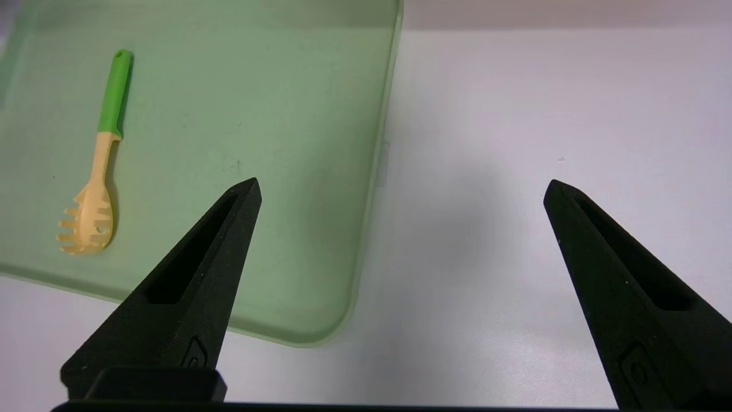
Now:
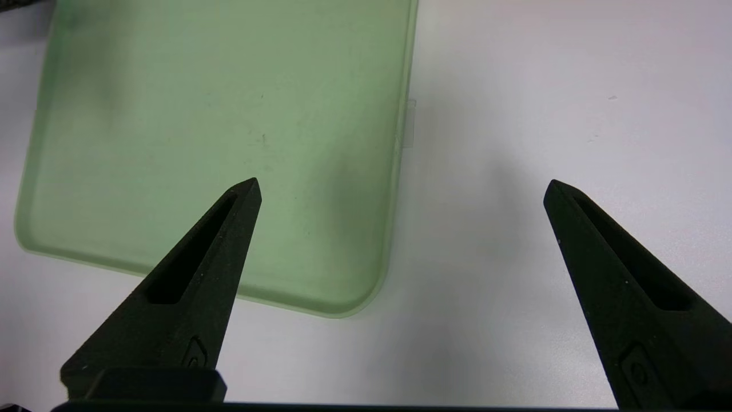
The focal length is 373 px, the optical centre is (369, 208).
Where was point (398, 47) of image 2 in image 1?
[375, 89]
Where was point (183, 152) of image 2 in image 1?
[151, 172]
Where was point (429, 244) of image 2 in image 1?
[398, 276]
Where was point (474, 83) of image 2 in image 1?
[444, 129]
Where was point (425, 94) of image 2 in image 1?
[398, 135]
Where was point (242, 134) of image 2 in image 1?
[216, 159]
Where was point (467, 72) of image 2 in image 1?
[438, 118]
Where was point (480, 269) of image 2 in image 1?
[444, 301]
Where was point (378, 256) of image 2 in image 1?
[349, 286]
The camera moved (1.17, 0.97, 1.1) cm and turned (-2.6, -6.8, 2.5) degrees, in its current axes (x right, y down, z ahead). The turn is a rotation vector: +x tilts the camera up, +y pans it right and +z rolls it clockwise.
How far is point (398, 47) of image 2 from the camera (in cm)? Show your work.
In image 1: (375, 89)
Lens distortion: small
Corrected for the turn = (375, 89) rotated by (2.6, 6.8, -2.5) degrees = (414, 68)
Disparity in y = 68 - 47 = 21 px
Pixels from centre = 68 - 208 = -140 px
Depth = (focal length * move down - pixels from centre * move ahead) / disparity = (373 * 0.97 - (-140) * 1.1) / 21 = (361.81 - (-154)) / 21 = 515.81 / 21 = 24.6 cm
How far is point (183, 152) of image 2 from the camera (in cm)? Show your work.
In image 1: (151, 172)
Lens distortion: small
Corrected for the turn = (151, 172) rotated by (2.6, 6.8, -2.5) degrees = (204, 166)
Disparity in x = 204 - 183 = 21 px
Pixels from centre = 204 - 369 = -165 px
Depth = (focal length * move right - pixels from centre * move ahead) / disparity = (373 * 1.17 - (-165) * 1.1) / 21 = (436.41 - (-181.5)) / 21 = 617.91 / 21 = 29.4 cm
